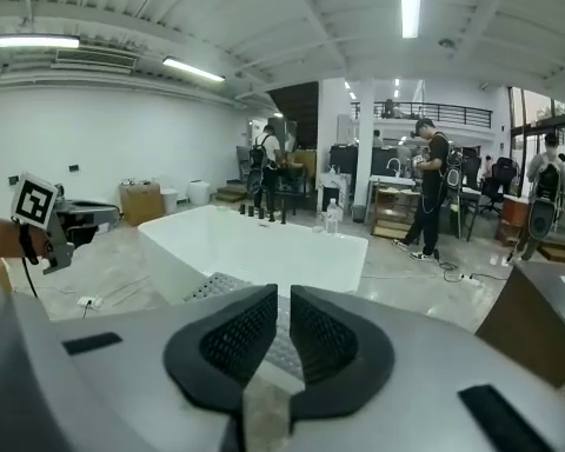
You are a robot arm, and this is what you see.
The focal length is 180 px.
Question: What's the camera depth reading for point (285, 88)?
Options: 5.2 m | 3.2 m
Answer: 3.2 m

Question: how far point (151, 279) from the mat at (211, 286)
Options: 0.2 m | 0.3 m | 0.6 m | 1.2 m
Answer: 1.2 m

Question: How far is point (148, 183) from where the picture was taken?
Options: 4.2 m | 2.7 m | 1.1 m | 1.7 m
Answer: 2.7 m

